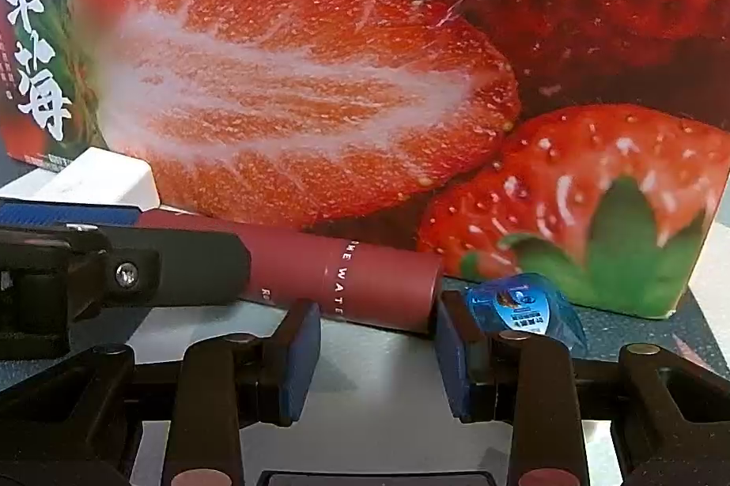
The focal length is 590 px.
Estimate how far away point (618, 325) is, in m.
0.167
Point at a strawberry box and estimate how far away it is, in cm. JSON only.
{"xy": [489, 49], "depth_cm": 14.0}
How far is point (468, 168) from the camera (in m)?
0.161
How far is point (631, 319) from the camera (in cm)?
16.9
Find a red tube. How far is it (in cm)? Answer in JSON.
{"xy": [357, 281], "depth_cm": 15.3}
